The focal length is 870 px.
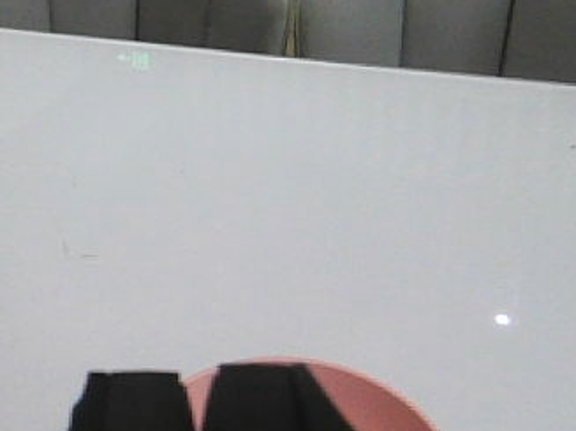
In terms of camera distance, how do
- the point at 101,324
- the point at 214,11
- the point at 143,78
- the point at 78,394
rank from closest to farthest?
the point at 78,394 → the point at 101,324 → the point at 143,78 → the point at 214,11

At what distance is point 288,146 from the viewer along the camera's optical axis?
72.8cm

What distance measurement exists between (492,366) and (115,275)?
23.6cm

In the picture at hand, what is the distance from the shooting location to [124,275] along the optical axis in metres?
0.56

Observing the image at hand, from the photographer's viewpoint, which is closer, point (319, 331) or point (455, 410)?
point (455, 410)

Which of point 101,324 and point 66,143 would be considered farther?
point 66,143

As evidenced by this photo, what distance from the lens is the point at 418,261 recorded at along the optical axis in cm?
58.9

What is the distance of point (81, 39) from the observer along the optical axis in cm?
93.7

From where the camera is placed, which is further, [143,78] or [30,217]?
[143,78]

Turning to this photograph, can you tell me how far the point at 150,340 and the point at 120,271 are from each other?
0.245 ft

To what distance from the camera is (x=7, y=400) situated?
457mm

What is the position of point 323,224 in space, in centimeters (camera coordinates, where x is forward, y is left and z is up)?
(62.4, -2.5, -0.6)

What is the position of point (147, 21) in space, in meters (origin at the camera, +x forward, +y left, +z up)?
(1.238, 0.203, 0.281)

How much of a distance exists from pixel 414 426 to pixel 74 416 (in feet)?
0.98

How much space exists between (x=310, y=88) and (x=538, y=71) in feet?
1.32

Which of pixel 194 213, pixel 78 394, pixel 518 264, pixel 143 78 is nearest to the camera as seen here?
pixel 78 394

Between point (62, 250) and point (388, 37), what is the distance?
25.89 inches

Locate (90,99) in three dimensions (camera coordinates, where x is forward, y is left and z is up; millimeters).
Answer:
(804, 186, 110)

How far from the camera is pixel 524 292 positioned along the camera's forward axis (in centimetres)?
56.5

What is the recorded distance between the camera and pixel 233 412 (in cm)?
10.9

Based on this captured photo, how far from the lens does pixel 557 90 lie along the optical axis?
33.00 inches

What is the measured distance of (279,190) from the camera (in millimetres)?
664

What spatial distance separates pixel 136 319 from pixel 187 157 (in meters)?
0.22
